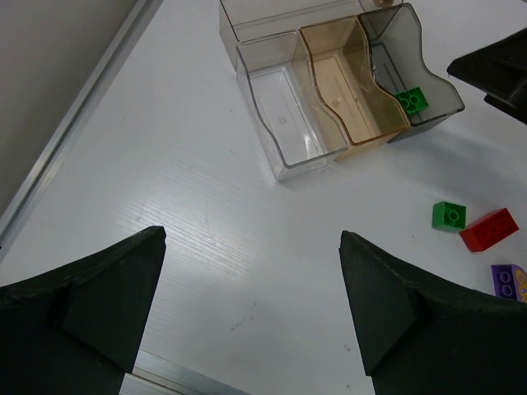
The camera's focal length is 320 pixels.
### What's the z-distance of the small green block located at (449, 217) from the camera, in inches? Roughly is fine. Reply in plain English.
The depth of the small green block located at (449, 217) is 16 inches.

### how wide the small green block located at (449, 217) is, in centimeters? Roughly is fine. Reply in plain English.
A grasp on the small green block located at (449, 217) requires a jaw opening of about 4 centimeters.

